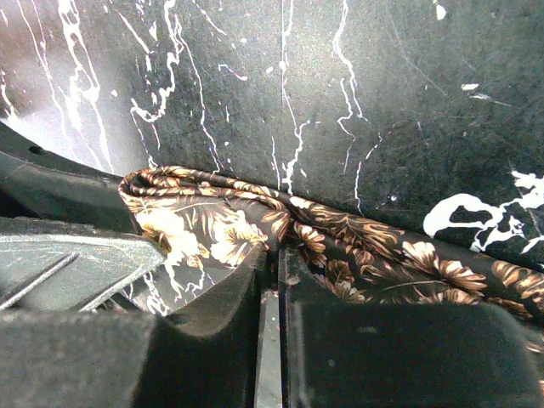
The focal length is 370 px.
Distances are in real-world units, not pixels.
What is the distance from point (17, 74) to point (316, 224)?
0.23 m

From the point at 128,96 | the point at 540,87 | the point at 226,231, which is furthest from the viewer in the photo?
the point at 128,96

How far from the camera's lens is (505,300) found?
95 mm

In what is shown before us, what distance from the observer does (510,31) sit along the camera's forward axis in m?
0.07

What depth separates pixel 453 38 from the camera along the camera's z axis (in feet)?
0.26

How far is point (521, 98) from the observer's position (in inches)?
3.04

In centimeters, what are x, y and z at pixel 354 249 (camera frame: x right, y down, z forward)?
(2.8, 1.5, 12.2)

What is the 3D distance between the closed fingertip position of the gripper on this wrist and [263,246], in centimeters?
1.0

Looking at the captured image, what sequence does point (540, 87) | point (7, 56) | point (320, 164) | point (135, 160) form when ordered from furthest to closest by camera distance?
1. point (7, 56)
2. point (135, 160)
3. point (320, 164)
4. point (540, 87)

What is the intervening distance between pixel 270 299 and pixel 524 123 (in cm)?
13.8

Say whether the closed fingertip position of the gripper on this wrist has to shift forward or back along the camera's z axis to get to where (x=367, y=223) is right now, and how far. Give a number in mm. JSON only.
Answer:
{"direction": "back", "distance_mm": 32}

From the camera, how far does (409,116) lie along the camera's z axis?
95mm

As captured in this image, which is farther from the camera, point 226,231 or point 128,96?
point 128,96

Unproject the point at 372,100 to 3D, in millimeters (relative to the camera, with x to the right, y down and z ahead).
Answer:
(28, -28, 100)

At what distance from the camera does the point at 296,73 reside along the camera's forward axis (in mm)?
111

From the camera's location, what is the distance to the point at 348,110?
10.6cm

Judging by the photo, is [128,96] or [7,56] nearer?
[128,96]

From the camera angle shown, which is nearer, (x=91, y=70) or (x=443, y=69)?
(x=443, y=69)

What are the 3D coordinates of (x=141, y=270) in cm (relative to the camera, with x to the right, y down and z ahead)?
(-5.6, 2.9, 16.1)

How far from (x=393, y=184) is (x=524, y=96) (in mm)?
41

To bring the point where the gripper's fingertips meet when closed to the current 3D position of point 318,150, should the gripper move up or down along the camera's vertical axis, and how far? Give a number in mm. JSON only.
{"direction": "up", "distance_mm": 37}

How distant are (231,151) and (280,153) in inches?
0.99

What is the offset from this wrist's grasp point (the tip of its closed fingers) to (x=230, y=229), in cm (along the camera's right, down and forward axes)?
(-1.6, -0.9, -0.5)

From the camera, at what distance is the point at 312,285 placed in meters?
0.10

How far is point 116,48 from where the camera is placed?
164mm

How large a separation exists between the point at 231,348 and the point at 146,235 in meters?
0.11

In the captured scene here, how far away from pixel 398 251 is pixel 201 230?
0.256 feet
